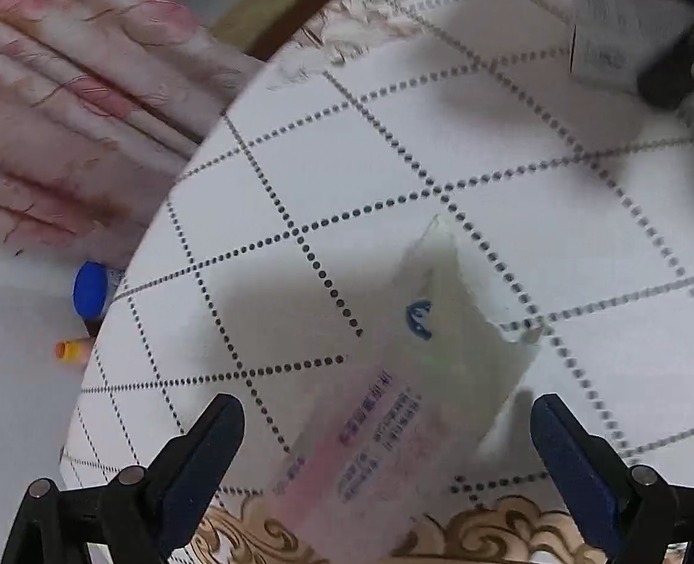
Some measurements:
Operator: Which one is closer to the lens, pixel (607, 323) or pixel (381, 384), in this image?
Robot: pixel (607, 323)
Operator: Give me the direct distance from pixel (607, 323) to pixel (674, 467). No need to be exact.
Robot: 6 cm
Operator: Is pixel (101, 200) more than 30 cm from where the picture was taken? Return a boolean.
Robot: true
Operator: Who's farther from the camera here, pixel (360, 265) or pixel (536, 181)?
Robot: pixel (360, 265)
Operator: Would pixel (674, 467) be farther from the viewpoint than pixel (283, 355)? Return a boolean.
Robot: false
